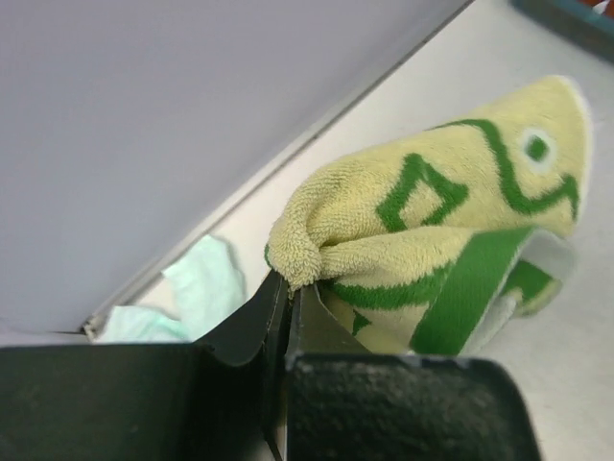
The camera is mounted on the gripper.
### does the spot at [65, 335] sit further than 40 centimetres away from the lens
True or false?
True.

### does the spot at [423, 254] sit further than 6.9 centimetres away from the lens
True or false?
True.

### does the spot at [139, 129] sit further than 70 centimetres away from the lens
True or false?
False.

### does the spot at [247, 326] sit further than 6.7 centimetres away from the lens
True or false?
True.

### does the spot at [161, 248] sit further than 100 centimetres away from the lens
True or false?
False.

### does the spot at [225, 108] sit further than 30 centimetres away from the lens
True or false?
True.

